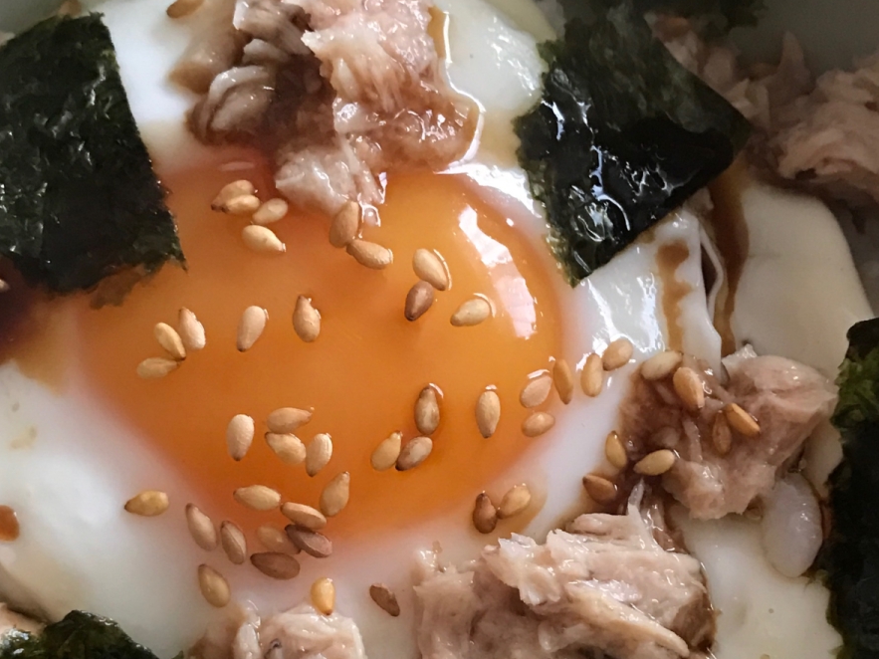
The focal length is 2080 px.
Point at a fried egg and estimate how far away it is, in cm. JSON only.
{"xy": [336, 413], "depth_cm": 17.0}
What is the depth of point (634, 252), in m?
0.177
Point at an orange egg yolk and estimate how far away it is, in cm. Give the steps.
Pixel: (340, 355)
Opposite edges: (70, 359), (563, 339)
Span in the image = sqrt((563 - 70)^2 + (359 - 339)^2) = 493 px
Physical span: about 4.0 cm
Distance from the camera = focal length * physical span / span in the image = 2080 * 4.0 / 493 = 16.9 cm
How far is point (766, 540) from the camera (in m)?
0.172
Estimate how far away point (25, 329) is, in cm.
17.0
